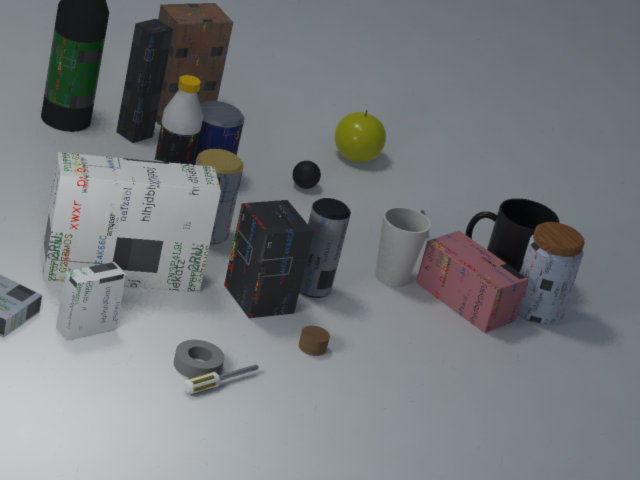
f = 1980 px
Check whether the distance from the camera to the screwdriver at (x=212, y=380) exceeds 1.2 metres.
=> Yes
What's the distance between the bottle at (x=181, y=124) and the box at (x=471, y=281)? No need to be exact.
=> Approximately 0.5 metres
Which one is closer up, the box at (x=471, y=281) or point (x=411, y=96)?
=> The box at (x=471, y=281)
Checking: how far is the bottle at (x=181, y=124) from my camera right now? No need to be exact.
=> Approximately 2.8 metres
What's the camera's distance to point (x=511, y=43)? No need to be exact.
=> Approximately 3.6 metres
